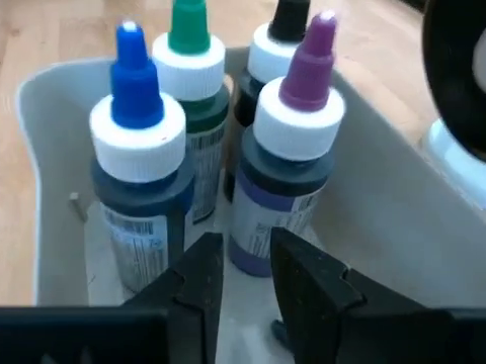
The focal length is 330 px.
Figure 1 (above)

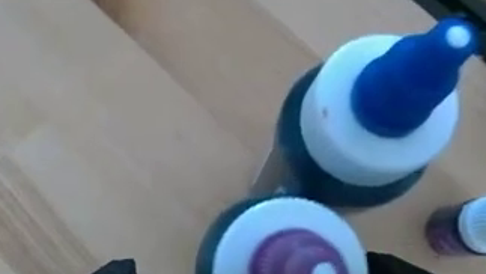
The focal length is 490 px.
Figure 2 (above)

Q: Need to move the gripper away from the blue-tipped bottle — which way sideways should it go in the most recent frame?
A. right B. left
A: B
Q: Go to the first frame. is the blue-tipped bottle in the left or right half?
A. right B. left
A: B
